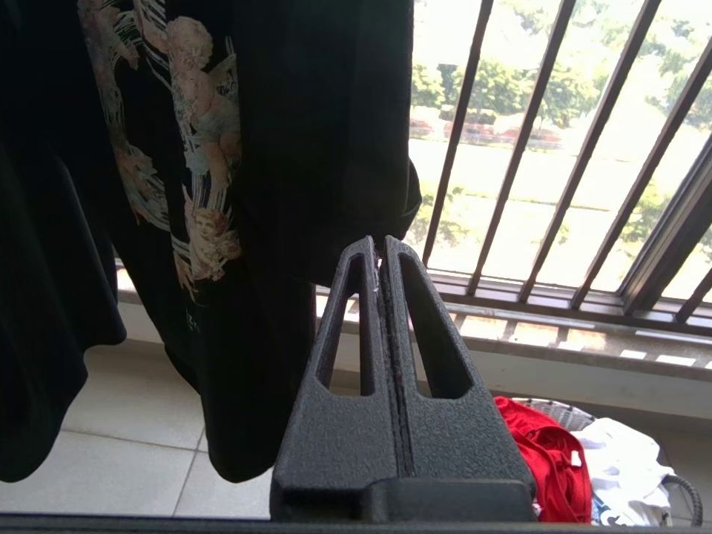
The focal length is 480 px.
| pixel (488, 77) vs pixel (564, 386) nearer | Pixel (488, 77). |
| pixel (488, 77) → pixel (564, 386) length | 790 millimetres. |
| sensor-to-pixel (595, 510) distance | 812 millimetres. |
| pixel (631, 500)/pixel (102, 435) closer to camera | Pixel (631, 500). |
